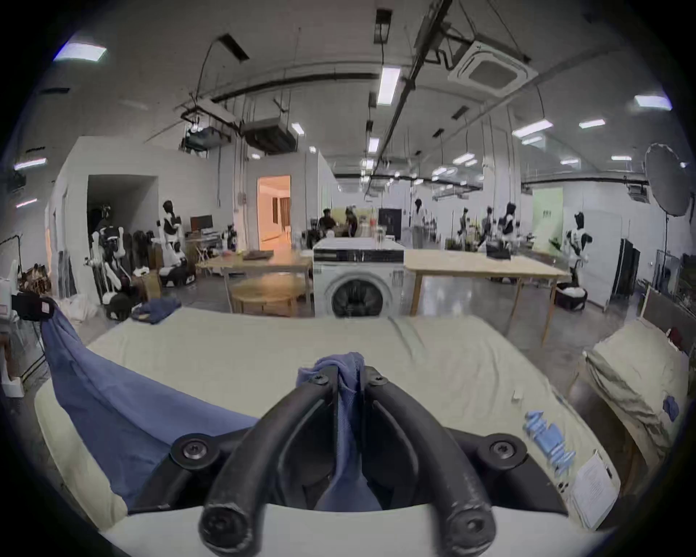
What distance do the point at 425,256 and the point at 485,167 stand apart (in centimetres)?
598.4

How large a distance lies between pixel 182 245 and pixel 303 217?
3.54 meters

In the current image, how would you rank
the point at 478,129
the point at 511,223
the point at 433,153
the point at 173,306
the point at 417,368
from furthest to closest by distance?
1. the point at 433,153
2. the point at 478,129
3. the point at 511,223
4. the point at 173,306
5. the point at 417,368

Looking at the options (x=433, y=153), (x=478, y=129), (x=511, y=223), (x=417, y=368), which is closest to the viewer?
(x=417, y=368)

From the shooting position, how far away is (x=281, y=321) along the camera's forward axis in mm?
929

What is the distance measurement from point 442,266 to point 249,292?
5.076 feet

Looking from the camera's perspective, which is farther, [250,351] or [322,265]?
[322,265]

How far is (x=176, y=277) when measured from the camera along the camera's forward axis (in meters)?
2.74

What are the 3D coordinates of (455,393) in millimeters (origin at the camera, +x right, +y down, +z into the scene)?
(310, 331, 481)

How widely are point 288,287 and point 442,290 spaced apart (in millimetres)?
2437

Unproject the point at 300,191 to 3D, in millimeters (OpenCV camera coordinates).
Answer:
(-1407, -2604, 5722)

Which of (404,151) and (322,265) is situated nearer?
(322,265)

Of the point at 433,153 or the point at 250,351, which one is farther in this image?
the point at 433,153

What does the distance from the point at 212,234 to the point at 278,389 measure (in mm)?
5249

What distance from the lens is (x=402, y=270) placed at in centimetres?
128.4

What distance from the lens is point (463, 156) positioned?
5675 millimetres

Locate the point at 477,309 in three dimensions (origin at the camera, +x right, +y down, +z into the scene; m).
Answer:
(1.713, 0.405, 2.347)

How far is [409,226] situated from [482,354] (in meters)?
7.44

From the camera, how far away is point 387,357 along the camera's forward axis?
67.3 centimetres

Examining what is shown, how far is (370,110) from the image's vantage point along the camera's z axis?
19.139 ft

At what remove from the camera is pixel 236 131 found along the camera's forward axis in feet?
13.55

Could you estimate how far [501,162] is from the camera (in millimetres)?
4372

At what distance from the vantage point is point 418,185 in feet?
22.93
